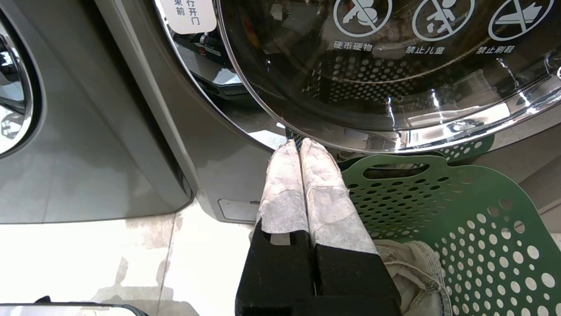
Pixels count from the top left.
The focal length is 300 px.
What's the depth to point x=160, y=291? Maybe 64.7 centimeters.
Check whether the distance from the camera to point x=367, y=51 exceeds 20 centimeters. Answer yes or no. yes
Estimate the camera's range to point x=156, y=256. Estimated at 69.0 centimeters.
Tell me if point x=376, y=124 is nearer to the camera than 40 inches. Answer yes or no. yes
